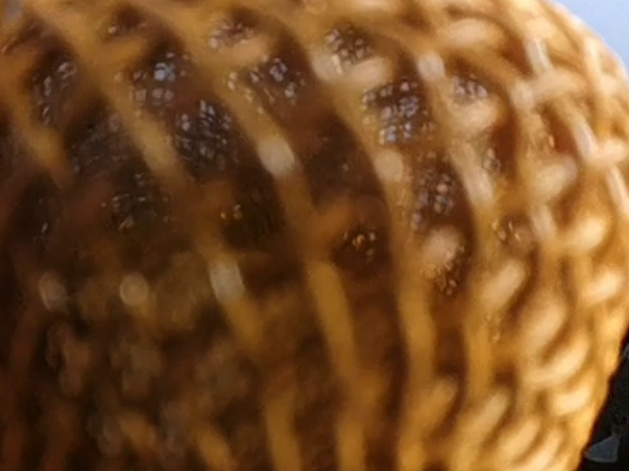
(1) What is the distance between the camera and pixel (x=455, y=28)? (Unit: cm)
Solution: 4.7
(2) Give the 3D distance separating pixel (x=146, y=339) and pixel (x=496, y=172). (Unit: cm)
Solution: 3.1
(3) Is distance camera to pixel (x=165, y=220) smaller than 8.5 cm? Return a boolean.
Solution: True
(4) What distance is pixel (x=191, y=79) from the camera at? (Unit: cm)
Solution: 4.2
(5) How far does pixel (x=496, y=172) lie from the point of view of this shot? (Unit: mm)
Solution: 47
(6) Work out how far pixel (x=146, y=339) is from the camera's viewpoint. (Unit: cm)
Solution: 4.3
